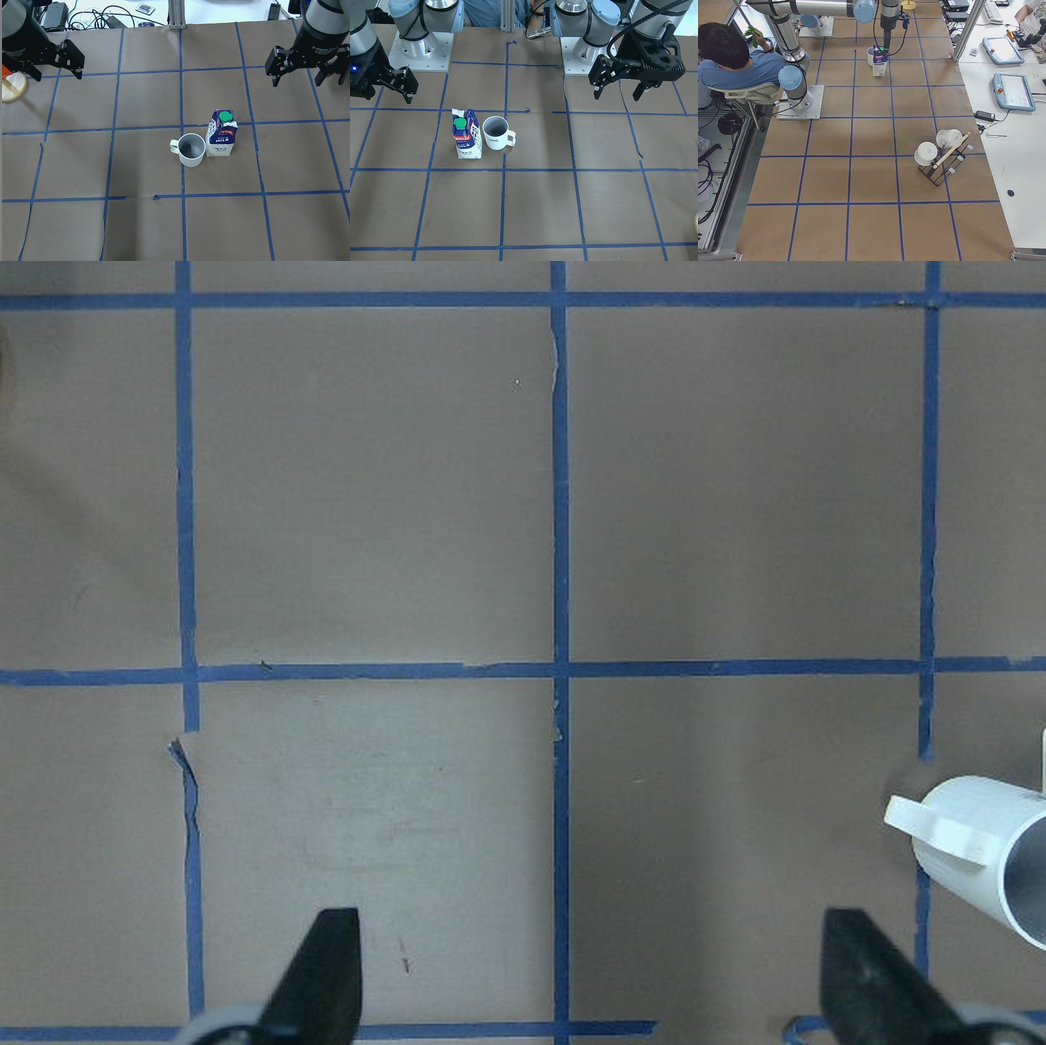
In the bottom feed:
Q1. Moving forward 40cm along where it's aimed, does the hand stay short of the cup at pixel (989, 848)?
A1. no

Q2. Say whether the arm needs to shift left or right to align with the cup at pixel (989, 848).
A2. right

